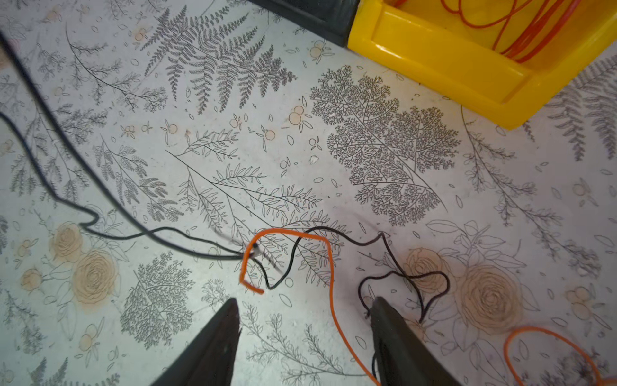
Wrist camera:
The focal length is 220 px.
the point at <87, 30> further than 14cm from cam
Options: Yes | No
Yes

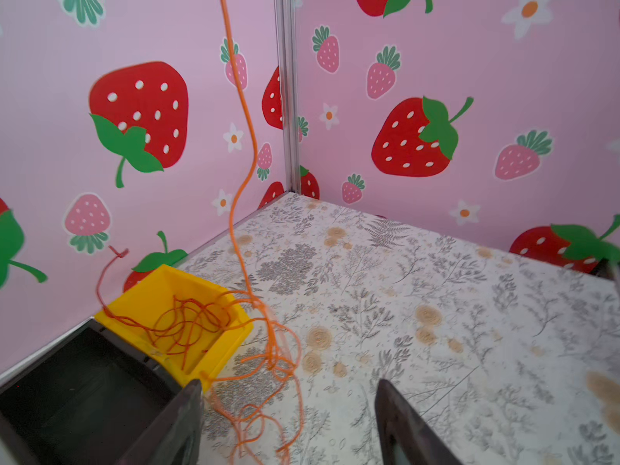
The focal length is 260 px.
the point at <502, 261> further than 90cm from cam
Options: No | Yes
No

